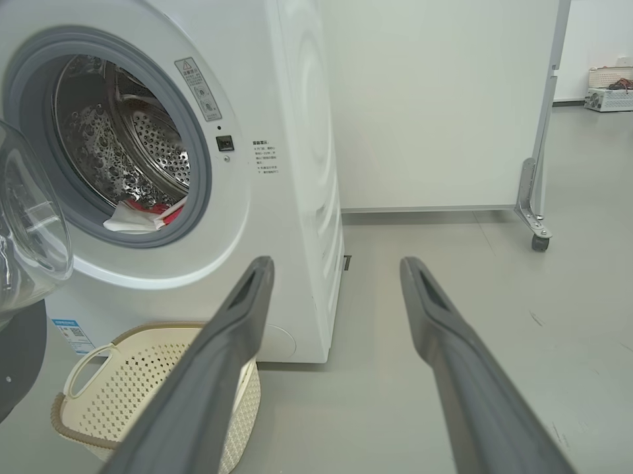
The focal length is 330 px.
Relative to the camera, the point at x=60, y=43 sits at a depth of 0.436 m.
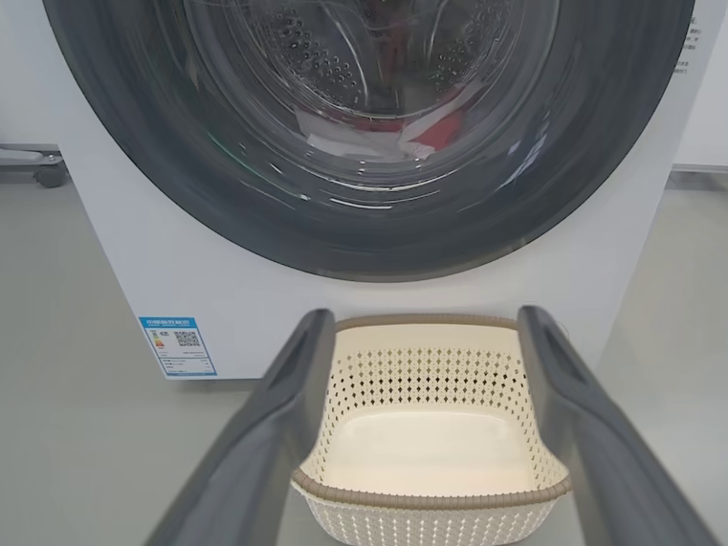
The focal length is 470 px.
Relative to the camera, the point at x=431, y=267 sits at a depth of 0.457 m.
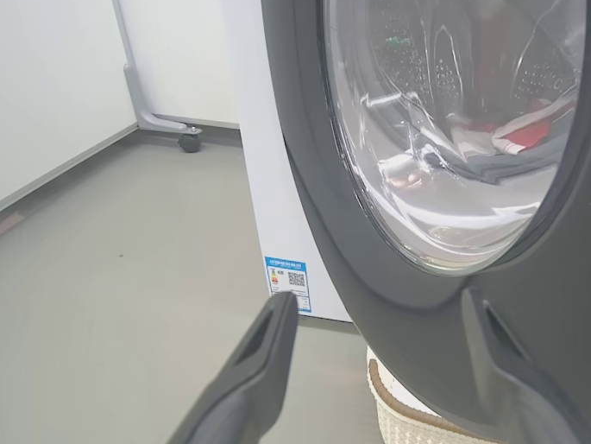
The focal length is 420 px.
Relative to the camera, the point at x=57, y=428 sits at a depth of 0.606 m.
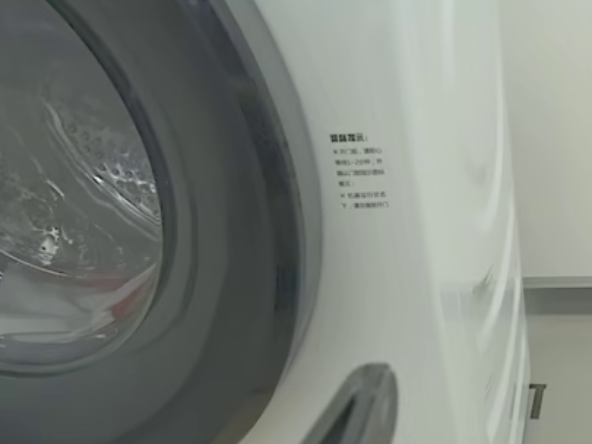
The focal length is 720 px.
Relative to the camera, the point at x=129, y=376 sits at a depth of 0.528 m.
